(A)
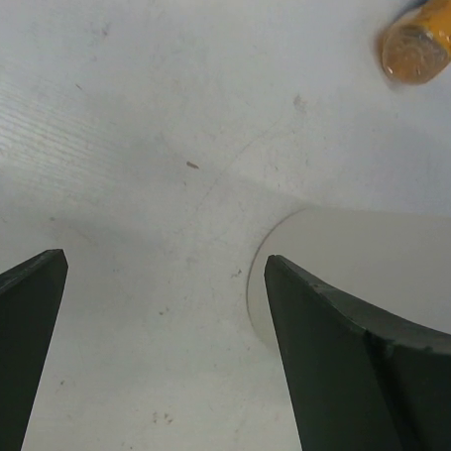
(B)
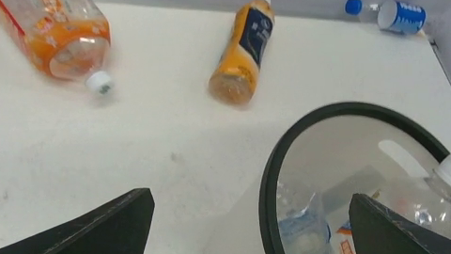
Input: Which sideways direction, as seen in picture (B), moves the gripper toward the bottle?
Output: Left
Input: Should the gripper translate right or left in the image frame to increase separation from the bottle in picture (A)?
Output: Left
